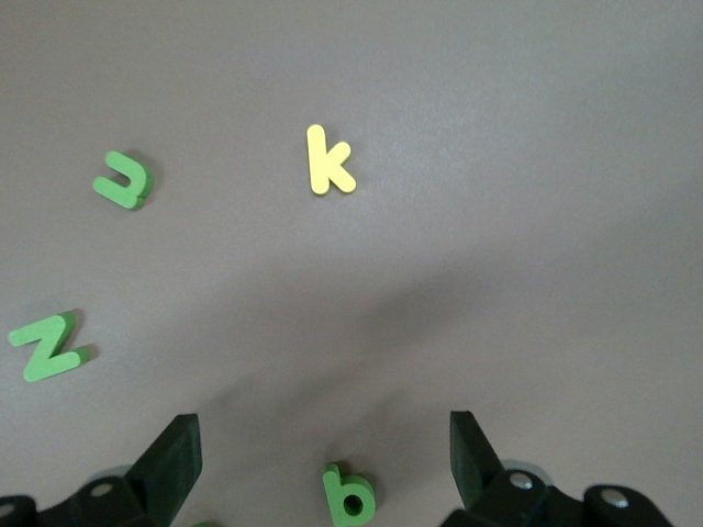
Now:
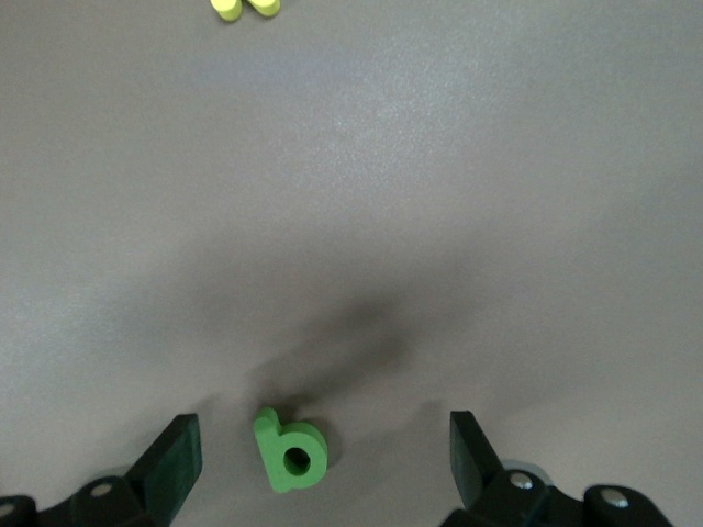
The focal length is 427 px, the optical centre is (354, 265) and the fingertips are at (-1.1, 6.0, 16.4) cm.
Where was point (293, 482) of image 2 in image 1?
[350, 520]
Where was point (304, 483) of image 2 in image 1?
[358, 521]
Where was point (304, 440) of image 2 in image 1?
[358, 489]
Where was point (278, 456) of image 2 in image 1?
[340, 501]
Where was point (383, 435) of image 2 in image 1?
[415, 469]
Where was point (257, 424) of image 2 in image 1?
[325, 477]
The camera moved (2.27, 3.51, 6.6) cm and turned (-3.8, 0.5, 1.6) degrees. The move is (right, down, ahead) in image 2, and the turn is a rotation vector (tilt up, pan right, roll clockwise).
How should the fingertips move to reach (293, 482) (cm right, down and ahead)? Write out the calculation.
Match in image 1: (350, 520)
Lens distortion: small
With the camera's turn undone = (350, 520) rotated by (3.8, -0.5, -1.6) degrees = (353, 483)
Shift in x = 353 − 293 = 60 px
Pixels from centre = 353 − 354 = -1 px
Depth = (focal length × move right − pixels from centre × move ahead) / shift = (427 × 2.27 − (-1) × 6.6) / 60 = (969.29 − (-6.6)) / 60 = 975.89 / 60 = 16.3 cm
Right of the camera = (x − centre x) × depth / focal length = (293 − 354) × 16.3 / 427 = -2.3 cm
Down from the camera = (y − centre y) × depth / focal length = (482 − 265) × 16.3 / 427 = 8.3 cm
From the fingertips = (right, down, depth) − fingertips = (-2.3, 8.3, 16.3) − (-1.1, 6.0, 16.4) = (-1.2, 2.3, -0.1) cm
Between the fingers? no
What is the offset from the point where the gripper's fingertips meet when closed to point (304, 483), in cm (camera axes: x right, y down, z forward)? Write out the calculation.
Match in image 1: (358, 521)
Lens distortion: small
With the camera's turn undone = (358, 521) rotated by (3.8, -0.5, -1.6) degrees = (361, 484)
Shift in x = 361 − 304 = 57 px
Pixels from centre = 361 − 354 = 7 px
Depth = (focal length × move right − pixels from centre × move ahead) / shift = (427 × 2.27 − 7 × 6.6) / 57 = (969.29 − 46.2) / 57 = 923.09 / 57 = 16.2 cm
Right of the camera = (x − centre x) × depth / focal length = (304 − 354) × 16.2 / 427 = -1.9 cm
Down from the camera = (y − centre y) × depth / focal length = (483 − 265) × 16.2 / 427 = 8.3 cm
From the fingertips = (right, down, depth) − fingertips = (-1.9, 8.3, 16.2) − (-1.1, 6.0, 16.4) = (-0.8, 2.3, -0.2) cm
Between the fingers? no
